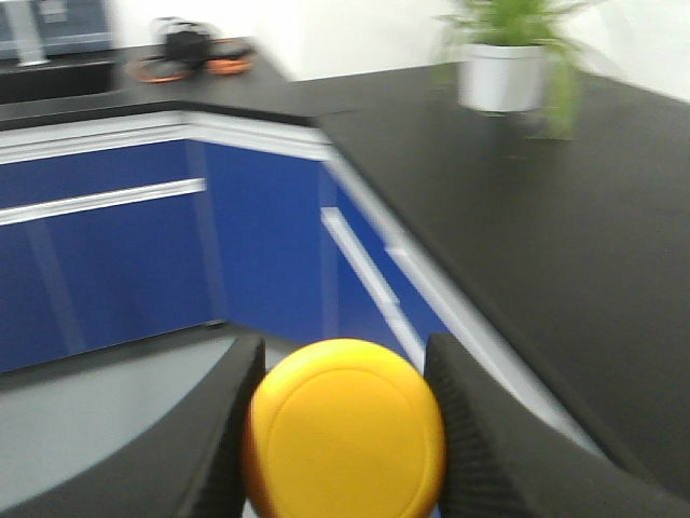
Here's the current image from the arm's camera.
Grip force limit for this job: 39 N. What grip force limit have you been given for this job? 39 N
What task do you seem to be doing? Carrying a round orange object
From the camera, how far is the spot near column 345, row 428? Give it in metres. ~0.09 metres
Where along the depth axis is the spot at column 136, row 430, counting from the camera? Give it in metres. ~1.43 metres
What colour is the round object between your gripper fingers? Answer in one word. Orange
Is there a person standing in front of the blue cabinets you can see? No, nobody is standing there.
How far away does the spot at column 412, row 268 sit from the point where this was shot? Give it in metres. ~0.77 metres
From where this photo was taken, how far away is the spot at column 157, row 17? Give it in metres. ~1.75 metres
